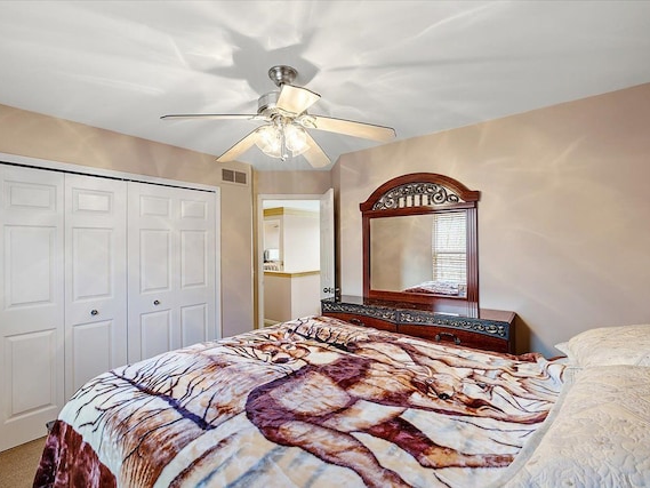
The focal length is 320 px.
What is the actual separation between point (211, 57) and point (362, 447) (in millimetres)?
1910

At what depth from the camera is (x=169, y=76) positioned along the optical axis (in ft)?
6.14

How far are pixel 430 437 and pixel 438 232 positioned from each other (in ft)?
7.52

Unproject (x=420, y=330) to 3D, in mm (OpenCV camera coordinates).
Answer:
(775, 709, 2617)

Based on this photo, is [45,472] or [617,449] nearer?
[617,449]

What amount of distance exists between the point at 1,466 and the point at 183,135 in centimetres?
274

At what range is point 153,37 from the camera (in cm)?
153

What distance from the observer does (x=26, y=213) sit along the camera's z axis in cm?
228

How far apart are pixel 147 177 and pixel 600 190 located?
3.67m

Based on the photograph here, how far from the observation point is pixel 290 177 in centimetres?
400

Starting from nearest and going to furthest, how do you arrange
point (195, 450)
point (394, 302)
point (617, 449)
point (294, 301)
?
point (617, 449)
point (195, 450)
point (394, 302)
point (294, 301)

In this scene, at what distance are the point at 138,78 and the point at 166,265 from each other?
1.76 m

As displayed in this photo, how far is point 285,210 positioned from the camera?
6.74m

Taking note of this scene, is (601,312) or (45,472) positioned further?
(601,312)

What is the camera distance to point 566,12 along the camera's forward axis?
4.82 ft

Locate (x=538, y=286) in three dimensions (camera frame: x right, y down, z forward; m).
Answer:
(1.65, 0.33, 2.52)

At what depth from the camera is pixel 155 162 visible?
3009mm

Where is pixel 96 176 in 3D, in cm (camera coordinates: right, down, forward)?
(-196, -57, 264)

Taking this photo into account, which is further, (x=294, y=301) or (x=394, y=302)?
(x=294, y=301)

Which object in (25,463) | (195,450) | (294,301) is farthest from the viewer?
(294,301)

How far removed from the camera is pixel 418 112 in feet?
8.32

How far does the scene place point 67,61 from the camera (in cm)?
170

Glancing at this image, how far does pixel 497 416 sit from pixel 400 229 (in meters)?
2.30
